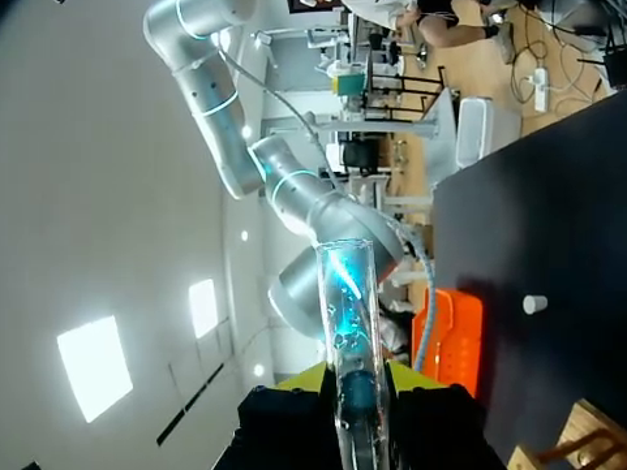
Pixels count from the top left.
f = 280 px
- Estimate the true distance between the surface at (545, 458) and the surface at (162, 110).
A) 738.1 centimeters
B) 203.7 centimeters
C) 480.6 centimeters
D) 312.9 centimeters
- D
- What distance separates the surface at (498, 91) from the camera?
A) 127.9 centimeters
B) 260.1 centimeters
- A
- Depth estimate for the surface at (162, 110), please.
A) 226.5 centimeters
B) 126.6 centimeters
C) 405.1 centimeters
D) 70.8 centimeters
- A
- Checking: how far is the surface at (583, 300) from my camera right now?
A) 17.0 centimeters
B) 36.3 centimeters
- A
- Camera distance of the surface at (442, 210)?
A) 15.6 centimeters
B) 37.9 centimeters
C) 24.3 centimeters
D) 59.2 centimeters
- D
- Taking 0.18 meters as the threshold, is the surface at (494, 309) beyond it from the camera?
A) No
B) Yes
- B
